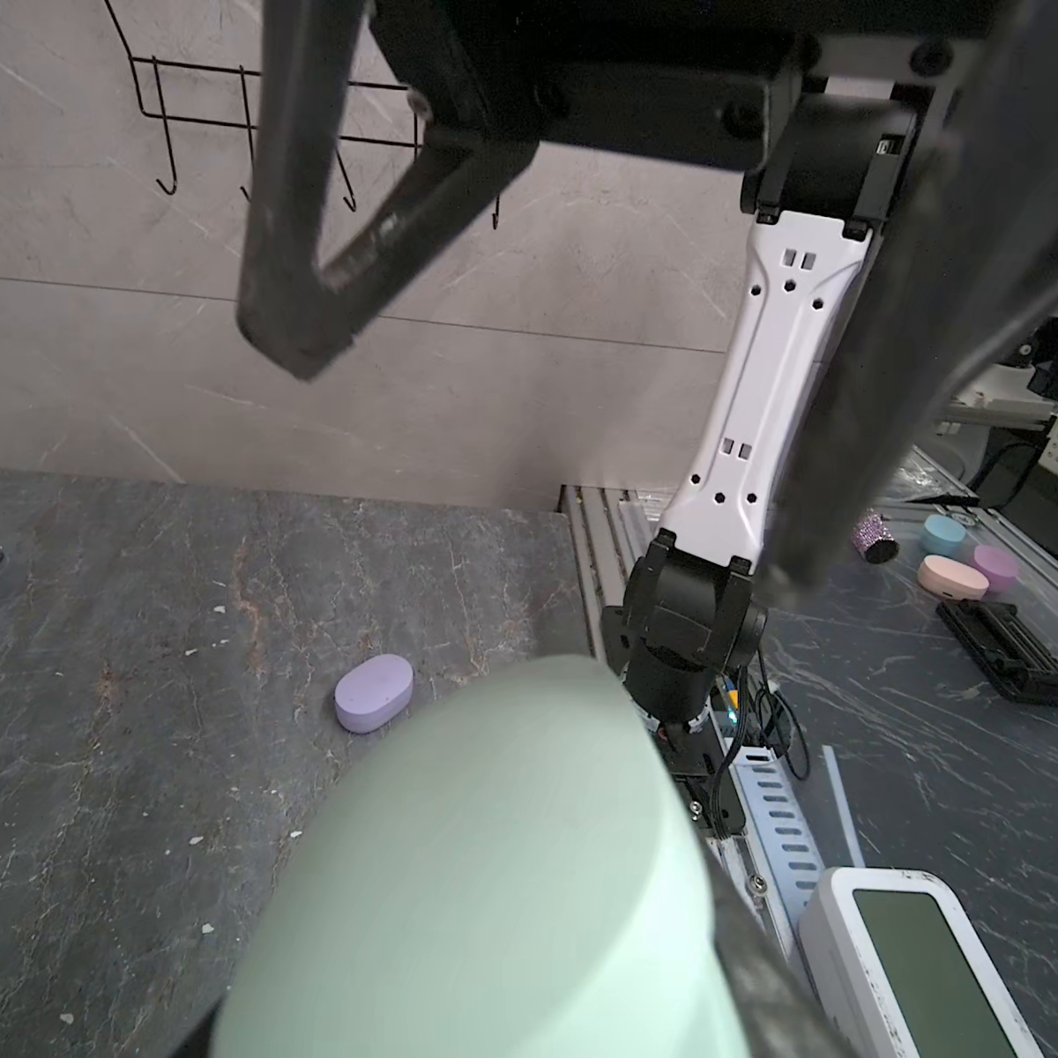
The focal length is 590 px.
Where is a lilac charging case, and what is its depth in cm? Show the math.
Location: (375, 692)
Endpoints: (337, 717), (411, 668)
Apparent size = sqrt((411 - 337)^2 + (717 - 668)^2) = 89 px
Physical size ≈ 6.0 cm
Depth = focal length * physical size / apparent size = 590 * 6.0 / 89 = 39.8 cm
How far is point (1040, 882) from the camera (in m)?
0.385
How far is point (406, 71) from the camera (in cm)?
11.1
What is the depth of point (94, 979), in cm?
29.5
